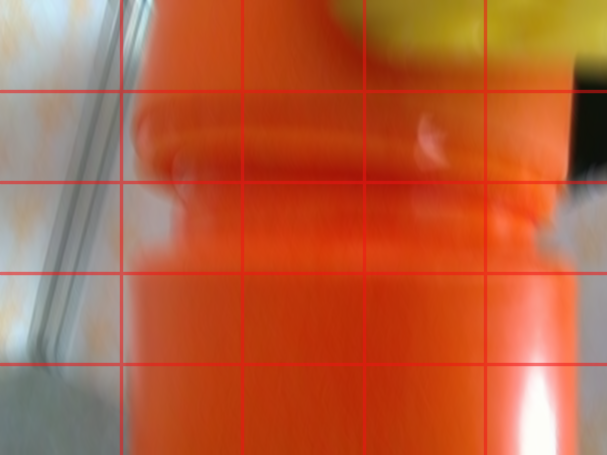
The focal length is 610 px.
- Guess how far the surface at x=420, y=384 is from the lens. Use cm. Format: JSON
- {"value_cm": 4.9}
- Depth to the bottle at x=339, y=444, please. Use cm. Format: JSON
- {"value_cm": 4.9}
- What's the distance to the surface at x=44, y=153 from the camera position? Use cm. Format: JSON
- {"value_cm": 69.1}
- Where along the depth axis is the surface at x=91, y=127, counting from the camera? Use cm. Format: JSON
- {"value_cm": 72.6}
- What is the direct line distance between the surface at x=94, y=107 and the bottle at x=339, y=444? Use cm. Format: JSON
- {"value_cm": 73.1}
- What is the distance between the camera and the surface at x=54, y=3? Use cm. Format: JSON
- {"value_cm": 64.0}
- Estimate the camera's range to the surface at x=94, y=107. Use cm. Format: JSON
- {"value_cm": 72.3}
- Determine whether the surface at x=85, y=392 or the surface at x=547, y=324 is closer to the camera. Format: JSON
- {"value": "surface at x=547, y=324"}
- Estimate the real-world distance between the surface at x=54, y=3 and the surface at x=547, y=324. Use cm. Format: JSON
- {"value_cm": 68.4}
